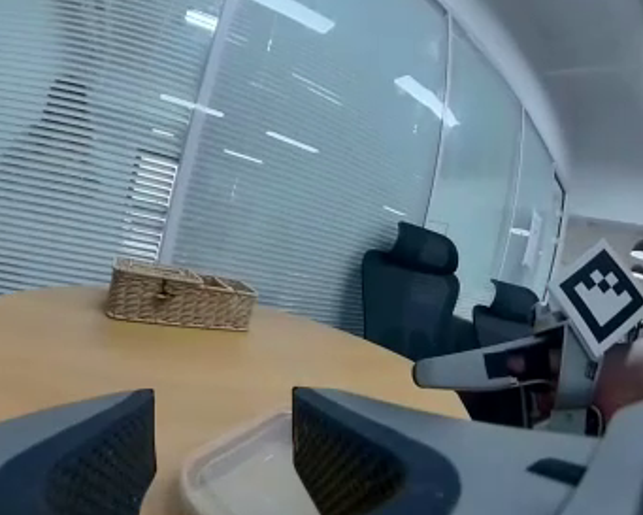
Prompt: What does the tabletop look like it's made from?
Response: Light wood or wood-look laminate

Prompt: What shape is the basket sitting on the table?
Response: It is a long, low rectangular box shape.

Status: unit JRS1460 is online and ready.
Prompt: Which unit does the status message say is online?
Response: JRS1460

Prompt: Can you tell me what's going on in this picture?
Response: A gripper's dark-tipped jaws reach over a table holding a woven basket and a pale plastic container, with black chairs and glass walls with blinds behind, and another gripper bearing a black-and-white marker at the right.

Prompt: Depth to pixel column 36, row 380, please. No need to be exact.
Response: 20 centimetres

